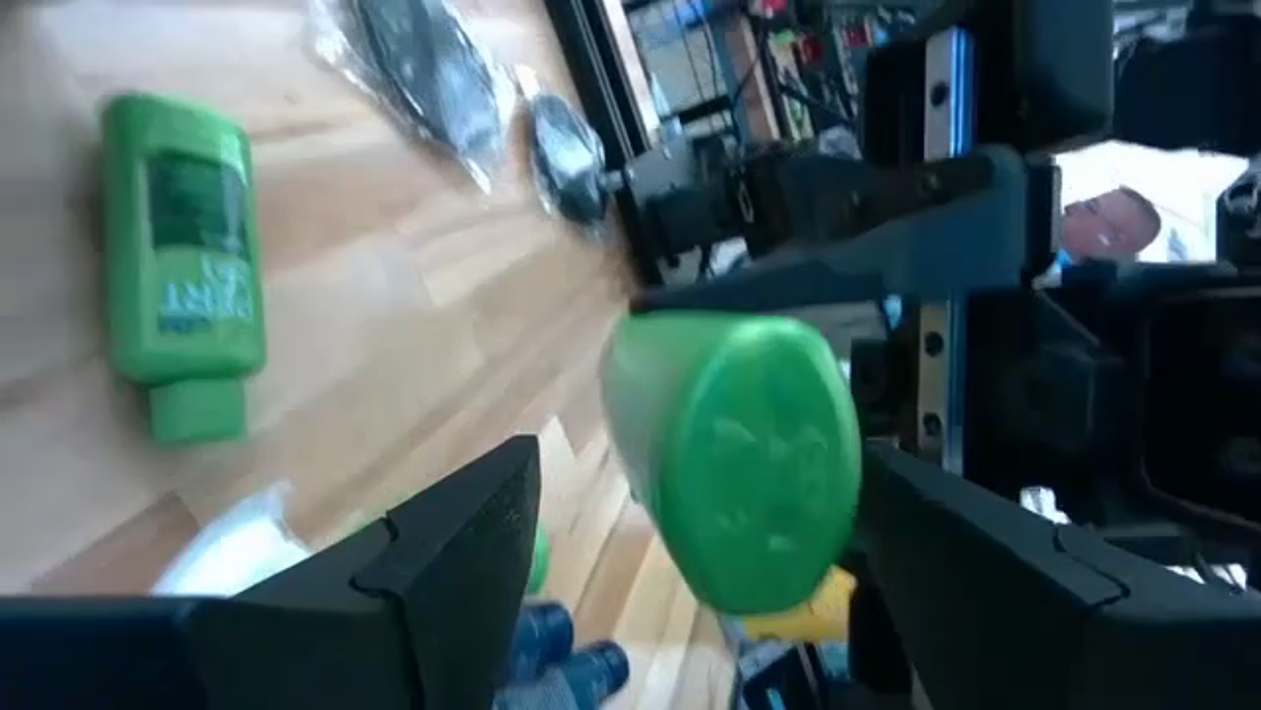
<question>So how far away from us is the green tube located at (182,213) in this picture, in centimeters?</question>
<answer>17.9</answer>
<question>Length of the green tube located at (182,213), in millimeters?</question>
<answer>99</answer>
